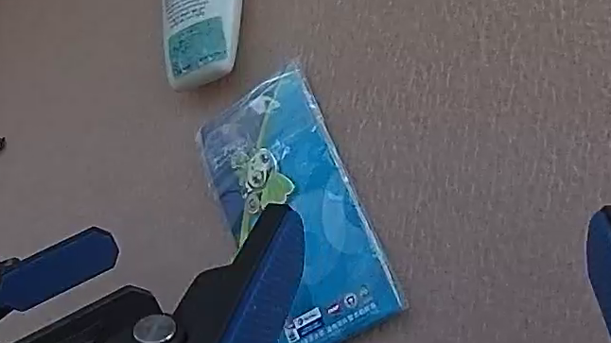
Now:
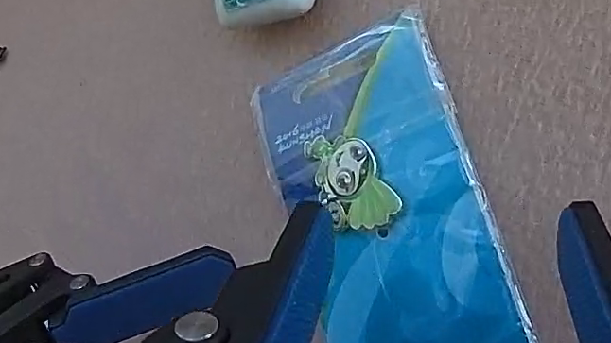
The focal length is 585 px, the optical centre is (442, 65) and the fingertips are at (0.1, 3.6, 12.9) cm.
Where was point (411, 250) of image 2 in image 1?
[303, 218]
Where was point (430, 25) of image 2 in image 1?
[308, 69]
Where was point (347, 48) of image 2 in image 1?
[256, 92]
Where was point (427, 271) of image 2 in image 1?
[315, 231]
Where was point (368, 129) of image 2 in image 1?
[270, 141]
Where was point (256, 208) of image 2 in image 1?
[205, 218]
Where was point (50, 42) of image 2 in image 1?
[36, 129]
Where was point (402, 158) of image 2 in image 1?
[292, 156]
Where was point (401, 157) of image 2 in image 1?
[292, 156]
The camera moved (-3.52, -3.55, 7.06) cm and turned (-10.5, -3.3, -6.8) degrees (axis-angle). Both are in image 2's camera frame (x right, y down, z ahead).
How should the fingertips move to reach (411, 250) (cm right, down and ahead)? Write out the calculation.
Same point in image 1: (303, 218)
Lens distortion: small
With the camera's turn undone = (303, 218) rotated by (10.5, 3.3, 6.8) degrees = (331, 92)
Disparity in y = 92 - 250 = -158 px
Pixels from centre = 92 - 65 = 27 px
Depth = (focal length · move down - pixels from centre · move ahead) / disparity = (585 · (-3.55) - 27 · 7.06) / (-158) = (-2076.75 - 190.62) / (-158) = -2267.37 / (-158) = 14.4 cm
Right of the camera ≈ -0.8 cm
Down from the camera ≈ 4.7 cm
Offset = (right, down, depth) - fingertips = (-0.8, 4.7, 14.4) - (0.1, 3.6, 12.9) = (-0.9, 1.1, 1.5) cm
Between the fingers? maybe
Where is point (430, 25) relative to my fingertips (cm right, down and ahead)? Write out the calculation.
Same point in image 1: (308, 69)
Lens distortion: small
With the camera's turn undone = (308, 69) rotated by (10.5, 3.3, 6.8) degrees = (348, -53)
Disparity in x = 348 - 430 = -82 px
Pixels from centre = 348 - 442 = -94 px
Depth = (focal length · move right - pixels from centre · move ahead) / disparity = (585 · (-3.52) - (-94) · 7.06) / (-82) = (-2059.2 - (-663.64)) / (-82) = -1395.56 / (-82) = 17.0 cm
Right of the camera = (x - centre x) · depth / focal length = (430 - 442) · 17.0 / 585 = -0.3 cm
Down from the camera = (y - centre y) · depth / focal length = (25 - 65) · 17.0 / 585 = -1.2 cm
Offset = (right, down, depth) - fingertips = (-0.3, -1.2, 17.0) - (0.1, 3.6, 12.9) = (-0.4, -4.8, 4.1) cm
Between the fingers? no
